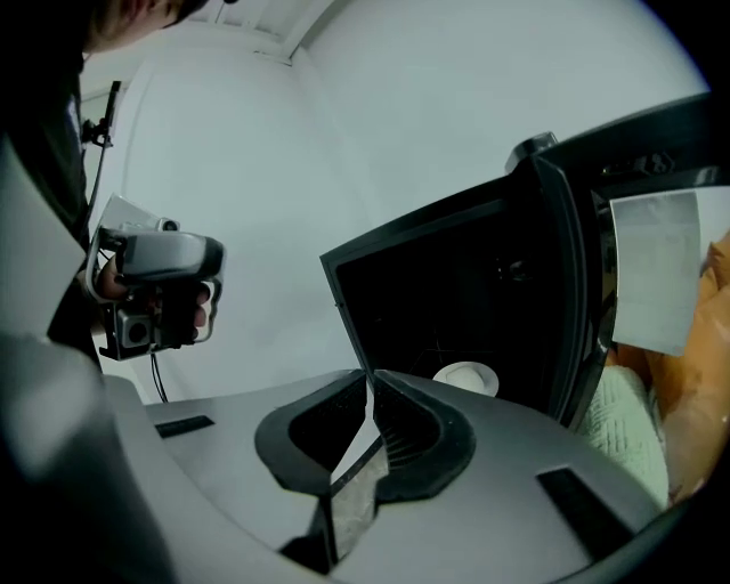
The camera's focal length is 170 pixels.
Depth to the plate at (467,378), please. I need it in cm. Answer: Maybe 32 cm.
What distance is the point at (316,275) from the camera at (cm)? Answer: The point at (316,275) sits about 69 cm away.
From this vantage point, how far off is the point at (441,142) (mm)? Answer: I'd say 510 mm.
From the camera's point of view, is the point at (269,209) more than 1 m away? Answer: No.
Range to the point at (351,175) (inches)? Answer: 31 in, roughly.
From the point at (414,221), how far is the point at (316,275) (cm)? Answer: Roughly 56 cm.
